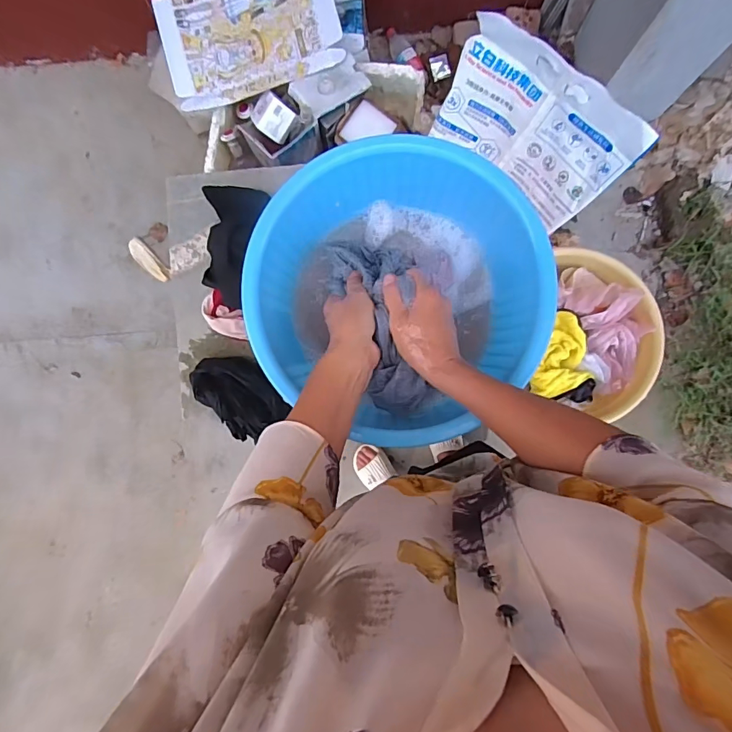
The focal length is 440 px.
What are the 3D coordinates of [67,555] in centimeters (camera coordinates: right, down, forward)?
(-101.4, 64.3, 150.5)

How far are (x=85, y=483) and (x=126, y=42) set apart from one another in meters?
1.80

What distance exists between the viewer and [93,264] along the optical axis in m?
1.57

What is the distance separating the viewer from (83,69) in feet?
5.04

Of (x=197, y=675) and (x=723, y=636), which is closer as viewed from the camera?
(x=723, y=636)

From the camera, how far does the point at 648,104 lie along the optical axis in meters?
1.34

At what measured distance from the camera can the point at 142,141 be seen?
1558 mm

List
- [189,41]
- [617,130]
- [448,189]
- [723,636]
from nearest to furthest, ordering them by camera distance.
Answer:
[723,636], [448,189], [617,130], [189,41]

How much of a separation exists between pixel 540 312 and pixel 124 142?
1.65 metres

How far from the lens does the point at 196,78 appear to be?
3.973 feet

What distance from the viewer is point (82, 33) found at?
5.770 ft

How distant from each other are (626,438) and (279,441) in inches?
12.11

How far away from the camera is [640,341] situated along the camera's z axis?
98.6 centimetres

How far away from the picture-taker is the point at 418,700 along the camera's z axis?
0.20 meters

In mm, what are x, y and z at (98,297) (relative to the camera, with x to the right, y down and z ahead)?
(-952, -243, 1573)

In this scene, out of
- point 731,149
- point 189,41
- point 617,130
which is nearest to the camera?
point 617,130

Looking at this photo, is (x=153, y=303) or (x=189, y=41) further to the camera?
(x=153, y=303)

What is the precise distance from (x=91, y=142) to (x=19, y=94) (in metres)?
0.30

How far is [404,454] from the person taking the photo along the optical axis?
150.3cm

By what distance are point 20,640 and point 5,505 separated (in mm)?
443

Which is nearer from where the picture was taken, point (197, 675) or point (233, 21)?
point (197, 675)

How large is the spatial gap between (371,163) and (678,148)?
1461mm

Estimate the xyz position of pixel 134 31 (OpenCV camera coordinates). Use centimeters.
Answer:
(-97.1, -139.9, 185.4)
